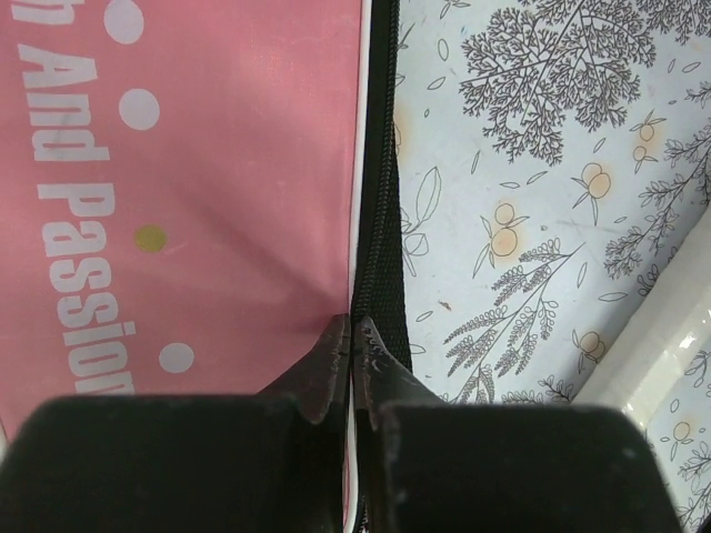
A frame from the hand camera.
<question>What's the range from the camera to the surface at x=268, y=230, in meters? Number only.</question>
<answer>0.136</answer>
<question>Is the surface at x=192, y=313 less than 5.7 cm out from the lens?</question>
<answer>No.</answer>
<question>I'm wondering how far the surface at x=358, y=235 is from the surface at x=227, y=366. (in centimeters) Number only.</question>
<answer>6.1</answer>
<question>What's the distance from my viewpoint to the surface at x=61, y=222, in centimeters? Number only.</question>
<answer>12.1</answer>
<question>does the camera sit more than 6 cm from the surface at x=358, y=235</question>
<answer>Yes.</answer>
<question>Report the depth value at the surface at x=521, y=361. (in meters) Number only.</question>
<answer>0.177</answer>
